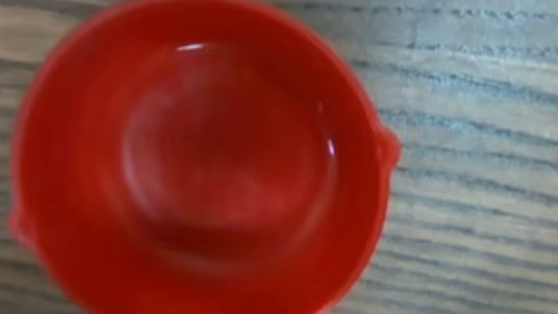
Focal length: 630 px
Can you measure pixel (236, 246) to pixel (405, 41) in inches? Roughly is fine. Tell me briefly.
About 2 inches apart.
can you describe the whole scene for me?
a round, shiny bowl with small tabs on its sides is seen from above on a surface with a wood grain pattern. it looks empty, and the picture is a bit blurry.
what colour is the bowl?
the bowl is red.
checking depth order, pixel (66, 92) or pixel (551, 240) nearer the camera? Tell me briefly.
Pixel (66, 92) is in front.
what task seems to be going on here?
unclear, maybe approaching a bowl
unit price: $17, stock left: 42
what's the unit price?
the unit price is $17.
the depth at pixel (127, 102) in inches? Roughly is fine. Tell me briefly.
The camera is 5 inches from pixel (127, 102).
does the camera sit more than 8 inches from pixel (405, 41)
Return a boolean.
false
